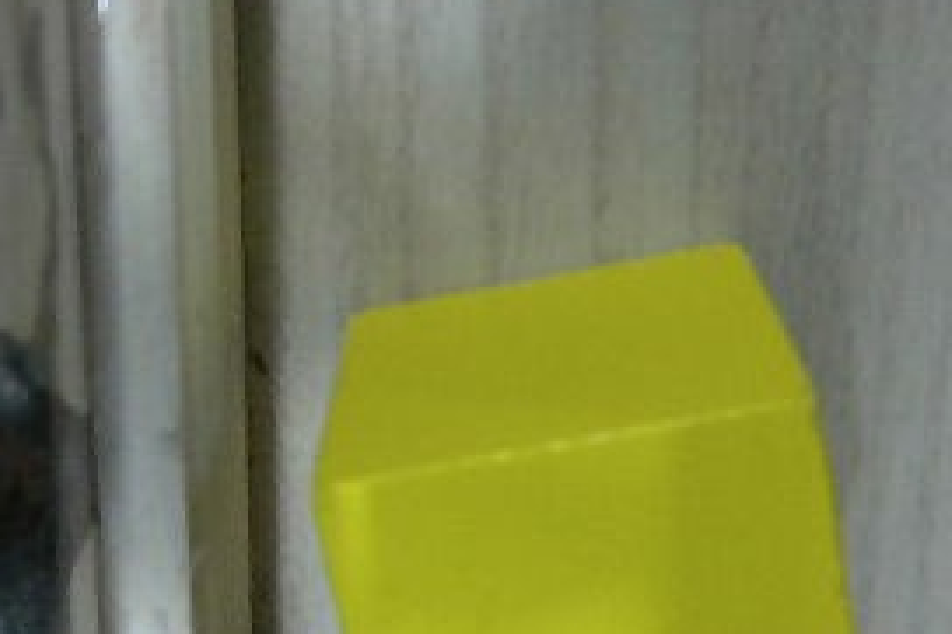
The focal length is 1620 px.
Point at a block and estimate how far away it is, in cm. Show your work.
Position in the image: (575, 495)
Edge pixels: (345, 632), (837, 539)
Apparent size = sqrt((837 - 345)^2 + (632 - 539)^2) = 501 px
Actual size ≈ 4.8 cm
Distance from the camera = focal length * actual size / apparent size = 1620 * 4.8 / 501 = 15.5 cm
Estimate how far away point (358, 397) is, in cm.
17.3
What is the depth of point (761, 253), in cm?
20.0
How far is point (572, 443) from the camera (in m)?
0.15
